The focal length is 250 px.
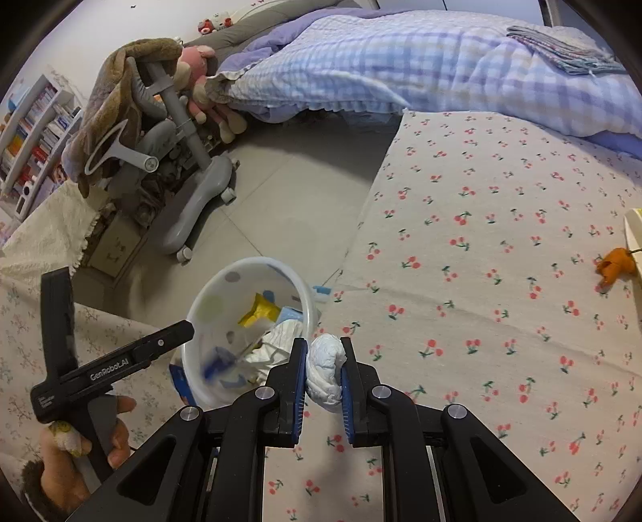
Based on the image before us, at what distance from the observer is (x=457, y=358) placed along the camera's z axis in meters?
0.15

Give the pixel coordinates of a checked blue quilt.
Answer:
[401, 68]

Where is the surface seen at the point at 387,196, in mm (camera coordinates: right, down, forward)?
(70, -93, 252)

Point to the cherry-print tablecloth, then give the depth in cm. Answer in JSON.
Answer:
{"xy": [481, 281], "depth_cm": 16.5}

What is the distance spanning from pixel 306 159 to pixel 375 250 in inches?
32.90

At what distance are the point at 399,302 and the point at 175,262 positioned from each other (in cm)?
108.6

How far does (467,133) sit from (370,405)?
1.086 feet

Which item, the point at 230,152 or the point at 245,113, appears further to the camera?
the point at 230,152

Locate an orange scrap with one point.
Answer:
(614, 264)

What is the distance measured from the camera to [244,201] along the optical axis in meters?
0.95

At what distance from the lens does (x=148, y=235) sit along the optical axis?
3.402 ft

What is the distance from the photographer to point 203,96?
3.147 feet

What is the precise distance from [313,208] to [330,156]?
0.27 meters

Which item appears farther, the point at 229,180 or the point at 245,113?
the point at 245,113

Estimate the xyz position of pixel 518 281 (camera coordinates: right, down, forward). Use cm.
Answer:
(15.4, -0.1, 15.1)

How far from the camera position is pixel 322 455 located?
0.16 m

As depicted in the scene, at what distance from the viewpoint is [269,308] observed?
0.35 m

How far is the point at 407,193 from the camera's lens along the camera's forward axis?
0.793 feet

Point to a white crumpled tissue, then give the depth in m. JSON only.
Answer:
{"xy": [325, 369], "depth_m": 0.101}

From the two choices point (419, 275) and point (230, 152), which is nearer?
point (419, 275)

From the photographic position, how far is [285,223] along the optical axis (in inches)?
30.58
